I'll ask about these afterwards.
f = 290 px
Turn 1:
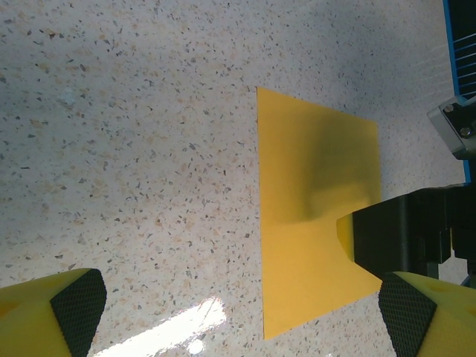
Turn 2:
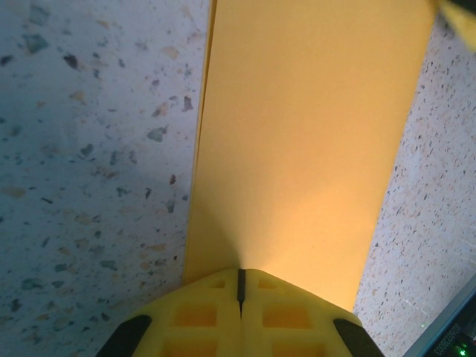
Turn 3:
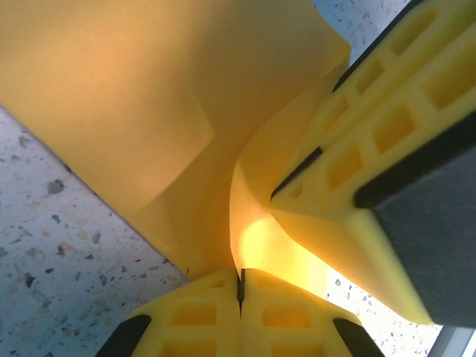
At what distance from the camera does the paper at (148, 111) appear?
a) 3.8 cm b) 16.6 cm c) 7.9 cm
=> c
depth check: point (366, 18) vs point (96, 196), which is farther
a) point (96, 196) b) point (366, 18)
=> b
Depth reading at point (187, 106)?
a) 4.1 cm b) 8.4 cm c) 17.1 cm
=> b
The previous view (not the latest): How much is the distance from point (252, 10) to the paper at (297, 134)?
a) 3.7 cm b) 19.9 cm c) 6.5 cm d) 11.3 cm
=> a
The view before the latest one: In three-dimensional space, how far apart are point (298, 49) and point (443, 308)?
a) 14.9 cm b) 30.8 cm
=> b
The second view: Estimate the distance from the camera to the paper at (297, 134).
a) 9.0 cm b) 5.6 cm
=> a
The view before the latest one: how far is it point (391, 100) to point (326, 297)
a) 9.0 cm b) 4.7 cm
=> a
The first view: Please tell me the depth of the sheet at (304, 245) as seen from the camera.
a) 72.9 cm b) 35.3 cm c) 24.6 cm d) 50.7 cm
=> c
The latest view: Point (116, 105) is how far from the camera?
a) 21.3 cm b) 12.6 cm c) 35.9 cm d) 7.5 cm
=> d
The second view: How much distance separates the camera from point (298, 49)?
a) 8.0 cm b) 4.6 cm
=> a
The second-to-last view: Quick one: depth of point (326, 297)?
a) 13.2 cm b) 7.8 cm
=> a
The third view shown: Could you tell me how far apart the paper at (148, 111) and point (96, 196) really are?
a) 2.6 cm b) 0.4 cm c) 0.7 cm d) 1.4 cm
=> a
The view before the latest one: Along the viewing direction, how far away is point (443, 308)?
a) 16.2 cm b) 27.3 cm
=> b
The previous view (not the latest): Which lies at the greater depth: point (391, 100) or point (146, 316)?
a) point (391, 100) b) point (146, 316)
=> a
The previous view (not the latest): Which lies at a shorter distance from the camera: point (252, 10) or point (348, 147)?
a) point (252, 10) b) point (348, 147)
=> a
